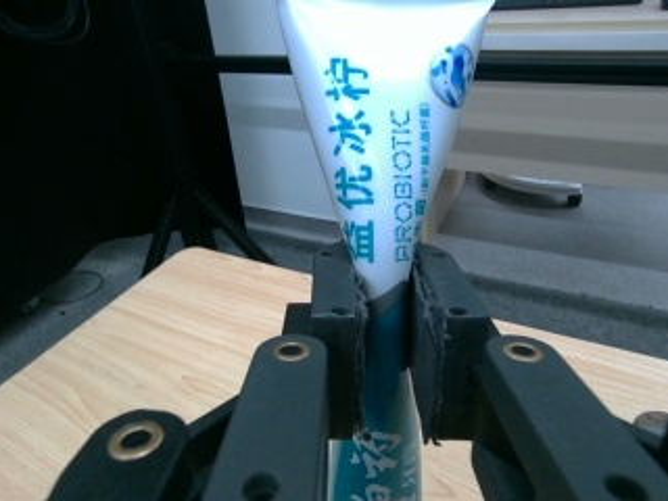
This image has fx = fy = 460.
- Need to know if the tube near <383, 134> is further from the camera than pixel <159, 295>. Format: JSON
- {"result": false}
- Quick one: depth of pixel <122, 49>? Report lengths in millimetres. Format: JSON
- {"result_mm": 1401}
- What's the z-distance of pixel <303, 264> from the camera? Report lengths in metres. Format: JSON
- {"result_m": 1.610}
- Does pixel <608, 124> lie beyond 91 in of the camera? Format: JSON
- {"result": false}
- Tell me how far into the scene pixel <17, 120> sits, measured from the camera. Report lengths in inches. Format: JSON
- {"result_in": 48.0}
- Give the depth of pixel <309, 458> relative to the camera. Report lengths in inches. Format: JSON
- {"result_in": 2.0}
